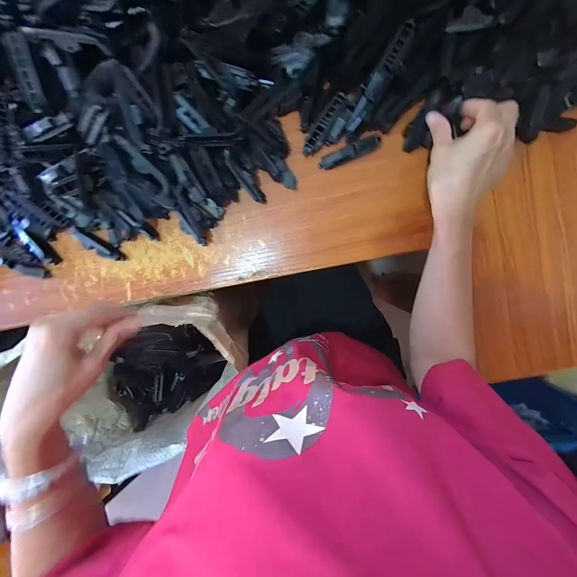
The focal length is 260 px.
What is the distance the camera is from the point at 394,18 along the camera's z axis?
287 millimetres

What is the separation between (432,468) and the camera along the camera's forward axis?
0.518ft

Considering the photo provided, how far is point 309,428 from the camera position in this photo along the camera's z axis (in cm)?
18.8

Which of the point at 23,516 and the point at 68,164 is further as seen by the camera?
the point at 68,164

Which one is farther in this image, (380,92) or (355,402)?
(380,92)

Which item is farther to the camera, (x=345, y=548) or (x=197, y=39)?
(x=197, y=39)

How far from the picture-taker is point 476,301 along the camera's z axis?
0.370 m

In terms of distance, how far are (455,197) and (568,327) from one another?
0.876 feet

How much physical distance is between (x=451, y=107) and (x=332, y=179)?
0.482 feet

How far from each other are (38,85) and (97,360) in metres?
0.297

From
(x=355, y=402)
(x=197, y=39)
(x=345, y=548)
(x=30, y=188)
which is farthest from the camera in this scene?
(x=30, y=188)

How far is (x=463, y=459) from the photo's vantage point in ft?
0.533

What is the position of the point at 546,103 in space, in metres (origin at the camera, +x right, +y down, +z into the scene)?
(0.304, -0.219, 0.309)

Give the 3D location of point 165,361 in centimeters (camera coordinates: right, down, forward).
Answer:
(-25.3, 15.0, 53.8)

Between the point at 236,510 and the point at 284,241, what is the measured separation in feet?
0.952

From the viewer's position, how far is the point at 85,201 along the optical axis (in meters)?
0.334

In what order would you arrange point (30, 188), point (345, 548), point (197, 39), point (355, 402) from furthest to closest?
1. point (30, 188)
2. point (197, 39)
3. point (355, 402)
4. point (345, 548)

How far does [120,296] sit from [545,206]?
0.595 metres

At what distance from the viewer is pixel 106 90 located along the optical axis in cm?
29.5

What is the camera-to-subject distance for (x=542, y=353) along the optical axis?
1.170 feet

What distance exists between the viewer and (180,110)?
0.305m

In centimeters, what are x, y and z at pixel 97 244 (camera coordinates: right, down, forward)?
(-26.4, -6.1, 36.2)

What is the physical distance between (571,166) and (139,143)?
537 millimetres
